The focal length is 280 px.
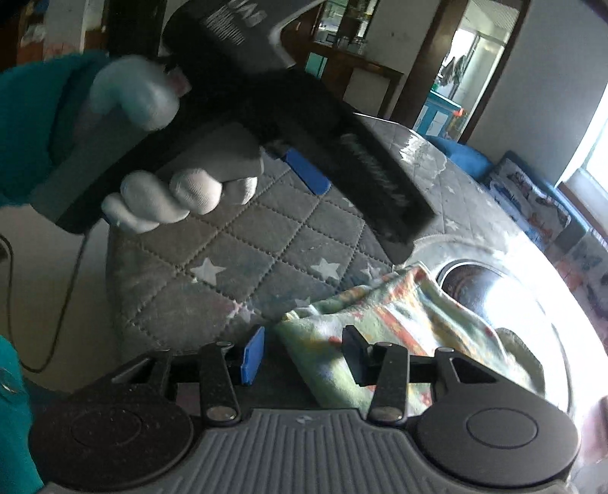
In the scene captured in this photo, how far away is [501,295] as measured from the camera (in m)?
0.28

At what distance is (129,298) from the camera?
0.528 feet

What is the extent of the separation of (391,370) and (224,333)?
0.12m

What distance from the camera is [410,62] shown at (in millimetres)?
2014

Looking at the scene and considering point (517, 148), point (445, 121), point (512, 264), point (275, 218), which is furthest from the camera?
point (445, 121)

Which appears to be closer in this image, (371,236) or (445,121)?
(371,236)

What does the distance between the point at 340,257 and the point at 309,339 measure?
0.10 metres

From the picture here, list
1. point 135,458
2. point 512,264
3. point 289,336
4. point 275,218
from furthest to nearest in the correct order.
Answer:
point 512,264 → point 275,218 → point 289,336 → point 135,458

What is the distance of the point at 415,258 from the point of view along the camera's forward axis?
0.28m

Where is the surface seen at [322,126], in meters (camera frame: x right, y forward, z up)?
(0.007, 0.094, 0.049)

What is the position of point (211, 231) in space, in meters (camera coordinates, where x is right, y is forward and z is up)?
(-0.075, 0.222, 0.026)

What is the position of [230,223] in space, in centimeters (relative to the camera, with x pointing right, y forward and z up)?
(-6.2, 23.4, 3.4)

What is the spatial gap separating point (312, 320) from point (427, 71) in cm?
284.8

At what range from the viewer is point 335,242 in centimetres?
25.6

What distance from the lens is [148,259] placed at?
186 mm

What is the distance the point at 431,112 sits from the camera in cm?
277.6

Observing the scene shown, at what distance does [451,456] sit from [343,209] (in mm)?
275

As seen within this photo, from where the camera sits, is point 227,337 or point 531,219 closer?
point 227,337

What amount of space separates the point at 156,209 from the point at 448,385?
13.1cm

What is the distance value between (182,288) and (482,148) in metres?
2.26

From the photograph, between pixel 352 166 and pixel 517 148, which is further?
pixel 517 148

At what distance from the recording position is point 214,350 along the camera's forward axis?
0.296 feet

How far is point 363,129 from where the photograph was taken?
93 millimetres
